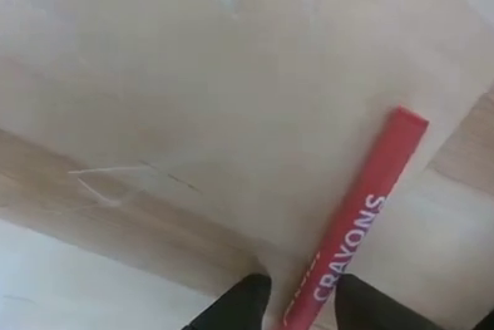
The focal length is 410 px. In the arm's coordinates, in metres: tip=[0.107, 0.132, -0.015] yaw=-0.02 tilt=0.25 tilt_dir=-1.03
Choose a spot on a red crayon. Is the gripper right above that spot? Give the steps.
Red crayon: pixel (351, 237)
Spot straight below the gripper: (298, 291)
Gap right in the image: about 0.012 m
Gap up in the image: about 0.016 m
Image right, in the arm's axes = (cos(yaw), sin(yaw)) = (cos(-0.02), sin(-0.02)) = (1.000, -0.020)
Image up, in the arm's axes = (-sin(yaw), cos(yaw)) = (0.020, 1.000)
Move = gap right * image right + gap up * image up = 0.012 * (1.000, -0.020) + 0.016 * (0.020, 1.000) = (0.012, 0.016) m
New position = tip + move = (0.107, 0.132) + (0.012, 0.016) = (0.119, 0.148) m
Length of the move = sqrt(0.012^2 + 0.016^2) = 0.02000 m
Lined up (within 0.02 m)? 0.02000 >= 0.02, so no
